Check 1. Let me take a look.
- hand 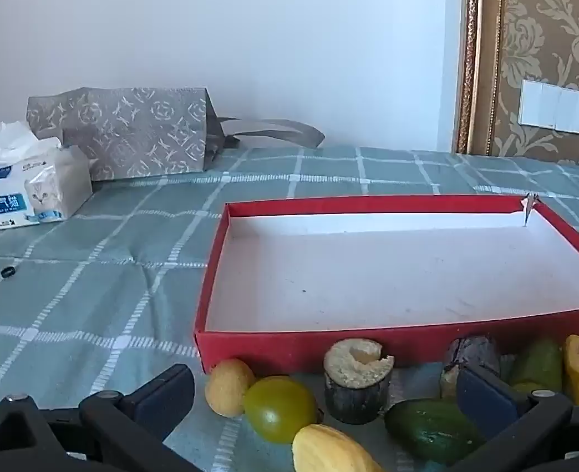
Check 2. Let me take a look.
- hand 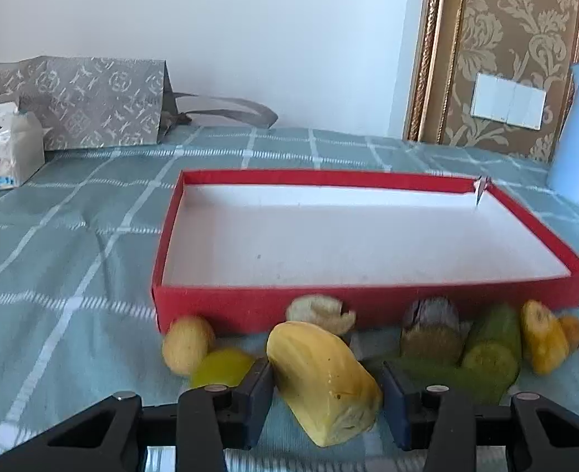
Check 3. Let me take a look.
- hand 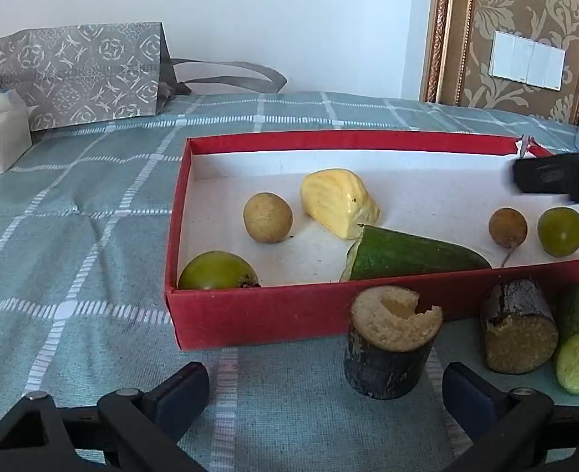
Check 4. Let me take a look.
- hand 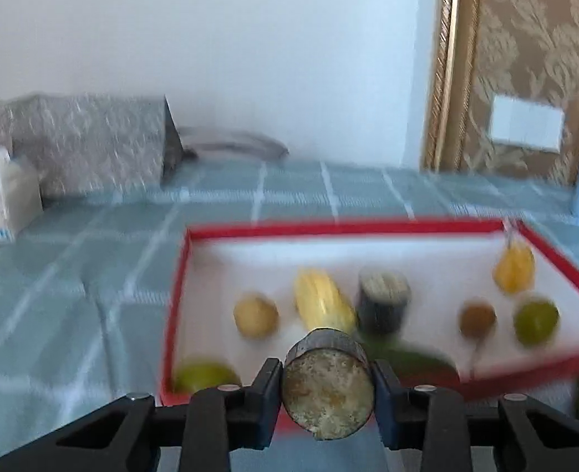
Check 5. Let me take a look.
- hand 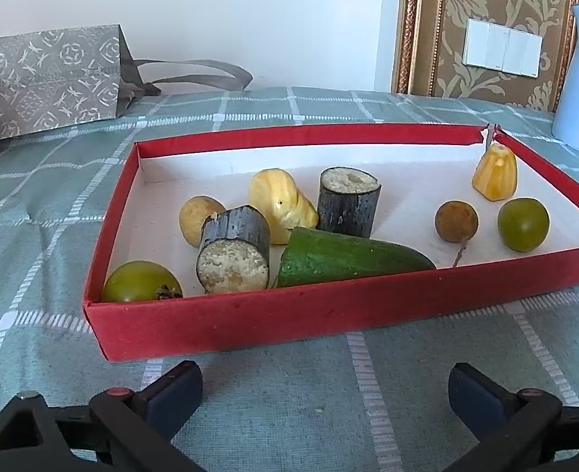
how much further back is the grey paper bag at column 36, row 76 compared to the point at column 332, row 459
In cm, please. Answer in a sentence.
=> I'd say 28.7 cm.
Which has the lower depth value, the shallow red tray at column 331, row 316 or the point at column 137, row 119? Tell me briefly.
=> The shallow red tray at column 331, row 316, I think.
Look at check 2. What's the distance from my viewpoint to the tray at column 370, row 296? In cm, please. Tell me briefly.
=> Roughly 22.7 cm from the viewpoint.
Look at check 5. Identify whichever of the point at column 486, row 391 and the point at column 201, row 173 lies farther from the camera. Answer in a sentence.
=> The point at column 201, row 173 is the more distant one.
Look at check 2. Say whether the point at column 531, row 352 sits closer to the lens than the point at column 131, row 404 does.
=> No
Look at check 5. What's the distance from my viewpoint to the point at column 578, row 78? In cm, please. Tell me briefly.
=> Looks like 45.1 cm.
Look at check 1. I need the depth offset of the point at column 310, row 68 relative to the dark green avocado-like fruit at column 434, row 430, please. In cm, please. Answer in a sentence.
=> The point at column 310, row 68 is farther by 61.7 cm.
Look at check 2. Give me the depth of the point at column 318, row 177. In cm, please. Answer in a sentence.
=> It's roughly 39.8 cm from the lens.
